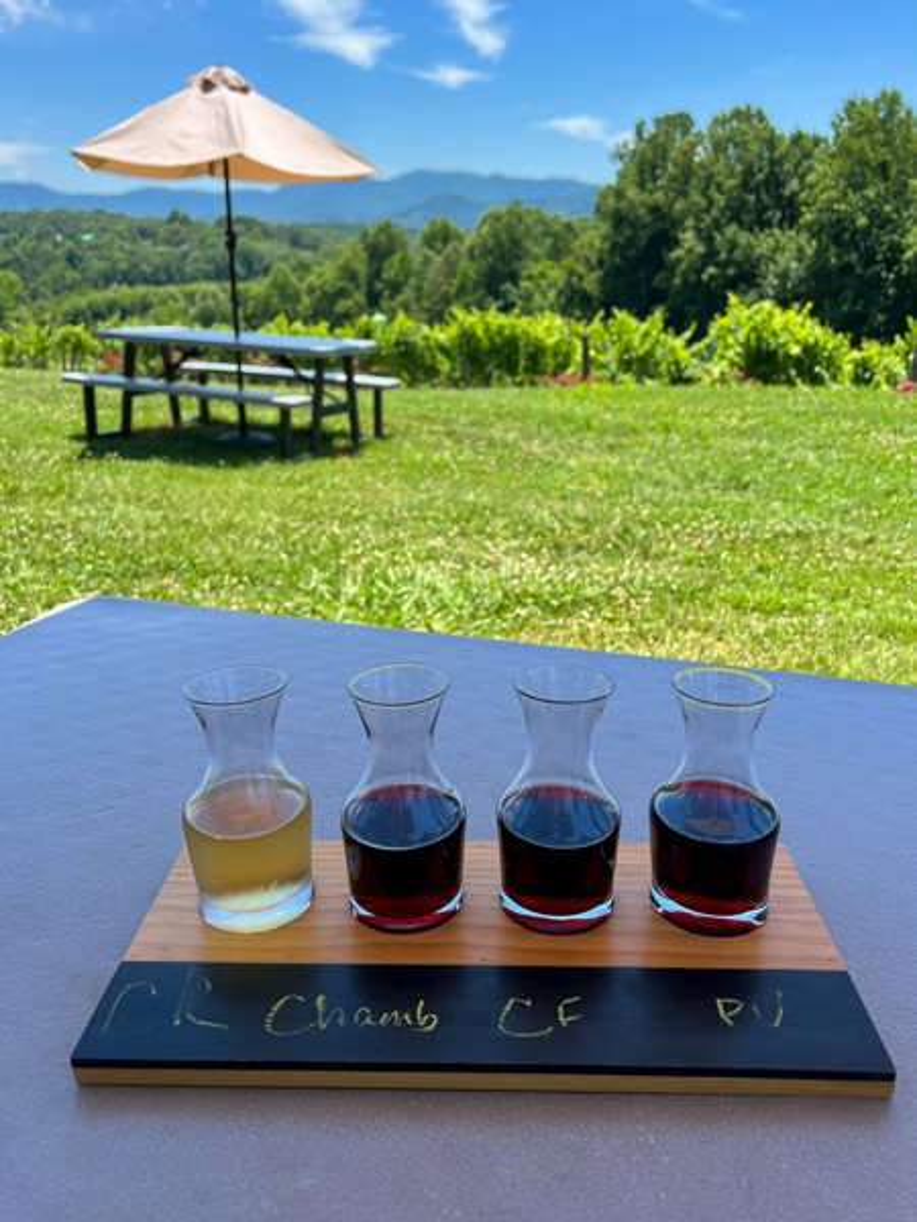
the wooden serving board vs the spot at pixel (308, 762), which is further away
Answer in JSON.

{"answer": "spot at pixel (308, 762)"}

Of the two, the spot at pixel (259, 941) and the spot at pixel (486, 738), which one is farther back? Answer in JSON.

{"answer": "spot at pixel (486, 738)"}

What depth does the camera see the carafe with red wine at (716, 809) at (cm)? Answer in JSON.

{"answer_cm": 71.7}

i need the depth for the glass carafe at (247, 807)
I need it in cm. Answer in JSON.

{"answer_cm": 71.6}

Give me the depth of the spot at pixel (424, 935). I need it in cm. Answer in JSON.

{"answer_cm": 71.1}

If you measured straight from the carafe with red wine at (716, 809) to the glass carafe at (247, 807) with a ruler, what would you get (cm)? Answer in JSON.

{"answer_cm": 22.8}

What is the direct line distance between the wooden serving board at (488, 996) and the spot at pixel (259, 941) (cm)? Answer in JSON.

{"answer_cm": 11.6}

